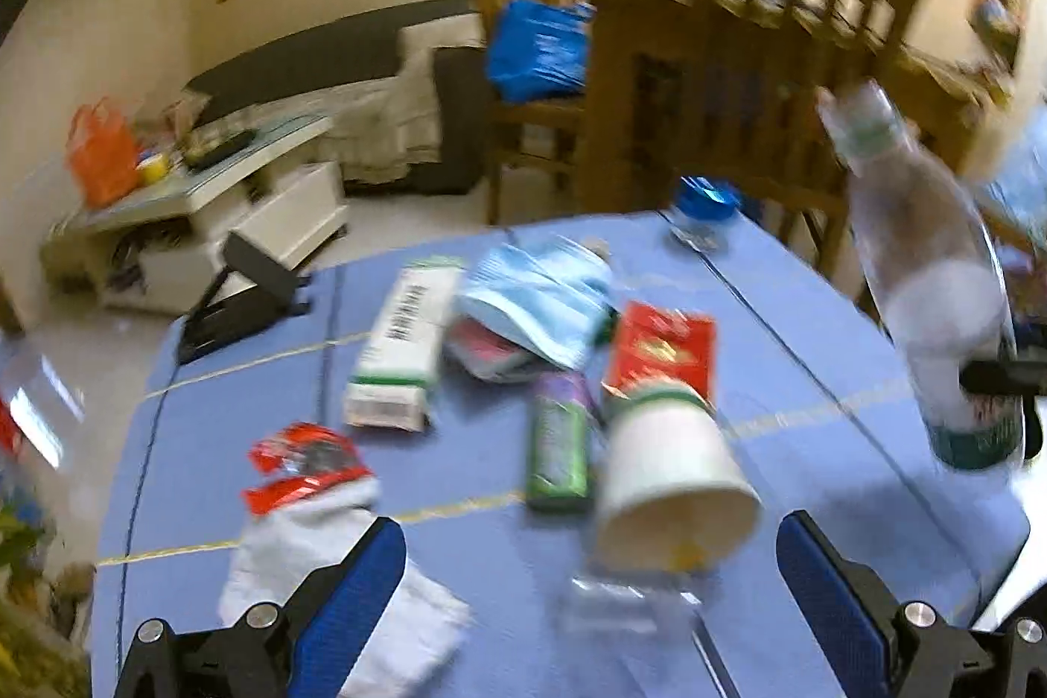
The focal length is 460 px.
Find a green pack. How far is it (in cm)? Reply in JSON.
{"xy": [560, 445], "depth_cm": 22.4}
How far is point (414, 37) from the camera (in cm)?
149.2
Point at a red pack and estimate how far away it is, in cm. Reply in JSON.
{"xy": [664, 344], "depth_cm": 28.5}
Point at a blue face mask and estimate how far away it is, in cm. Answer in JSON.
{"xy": [541, 296], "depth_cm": 27.3}
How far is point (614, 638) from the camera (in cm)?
17.5
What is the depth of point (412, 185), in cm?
149.7
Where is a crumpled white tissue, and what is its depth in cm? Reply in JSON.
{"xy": [406, 635], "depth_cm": 15.3}
